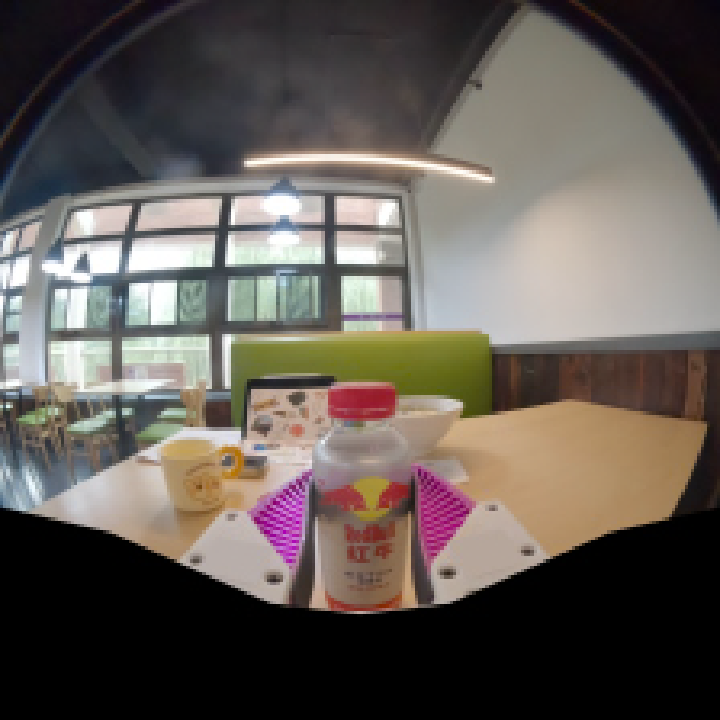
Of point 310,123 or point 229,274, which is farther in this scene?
point 229,274

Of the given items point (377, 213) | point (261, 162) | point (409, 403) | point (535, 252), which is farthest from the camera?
point (377, 213)

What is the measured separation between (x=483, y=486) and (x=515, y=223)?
5.276 ft

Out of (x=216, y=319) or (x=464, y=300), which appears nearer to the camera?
(x=464, y=300)

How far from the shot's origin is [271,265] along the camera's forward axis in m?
2.929

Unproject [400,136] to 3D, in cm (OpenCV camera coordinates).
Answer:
(40.4, -233.4, 223.3)

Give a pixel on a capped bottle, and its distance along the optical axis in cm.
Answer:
(364, 499), 10.4 cm

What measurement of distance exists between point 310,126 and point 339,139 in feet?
1.251

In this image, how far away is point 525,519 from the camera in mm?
244

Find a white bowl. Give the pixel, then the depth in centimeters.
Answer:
(422,419), 45.1 centimeters

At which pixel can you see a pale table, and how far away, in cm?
(580,458), 36.2 cm

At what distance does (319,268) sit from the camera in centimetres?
308.5

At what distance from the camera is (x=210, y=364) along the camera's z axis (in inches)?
108.04

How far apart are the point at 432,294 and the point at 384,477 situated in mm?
2928

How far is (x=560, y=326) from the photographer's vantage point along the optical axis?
1.122m

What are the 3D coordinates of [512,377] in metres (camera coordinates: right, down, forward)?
(0.738, 0.094, 1.233)

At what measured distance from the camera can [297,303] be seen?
3026mm

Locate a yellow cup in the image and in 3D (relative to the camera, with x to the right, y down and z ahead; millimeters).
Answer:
(200, 474), at (-201, 144, 286)

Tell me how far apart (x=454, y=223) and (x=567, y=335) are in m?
1.534

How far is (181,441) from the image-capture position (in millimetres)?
338

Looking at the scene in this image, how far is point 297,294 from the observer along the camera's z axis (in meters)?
3.025
